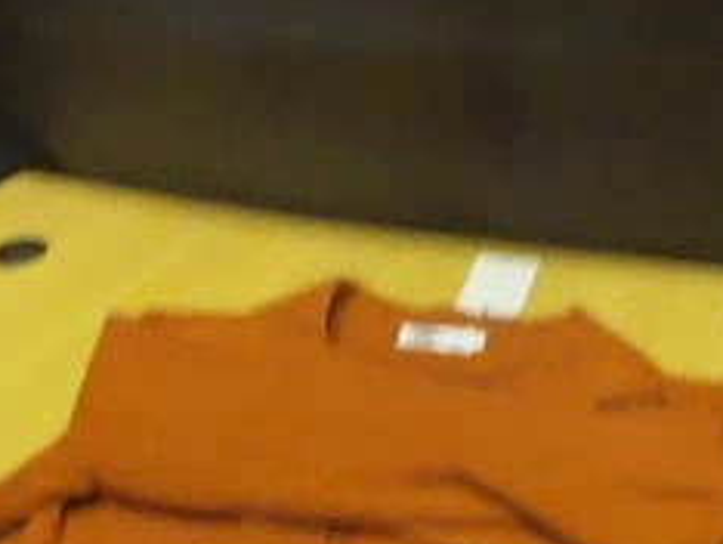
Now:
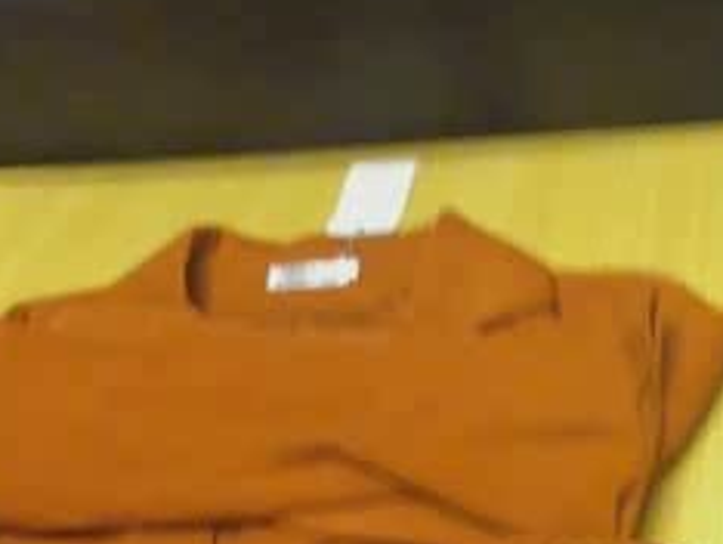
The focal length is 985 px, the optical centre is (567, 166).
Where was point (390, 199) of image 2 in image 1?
[514, 289]
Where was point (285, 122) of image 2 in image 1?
[421, 204]
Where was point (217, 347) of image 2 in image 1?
[350, 380]
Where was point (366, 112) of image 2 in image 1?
[496, 210]
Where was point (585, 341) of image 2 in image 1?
[692, 429]
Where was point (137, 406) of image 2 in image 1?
[265, 416]
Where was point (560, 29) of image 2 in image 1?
[699, 165]
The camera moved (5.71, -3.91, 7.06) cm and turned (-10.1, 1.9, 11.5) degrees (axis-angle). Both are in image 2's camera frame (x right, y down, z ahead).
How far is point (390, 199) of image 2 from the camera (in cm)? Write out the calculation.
Same point in image 1: (514, 289)
Lens distortion: too large to triangulate
Depth by eye ≈ 61.9 cm
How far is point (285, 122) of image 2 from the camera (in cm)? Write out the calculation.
Same point in image 1: (421, 204)
Lens distortion: too large to triangulate
Depth by eye ≈ 66.2 cm
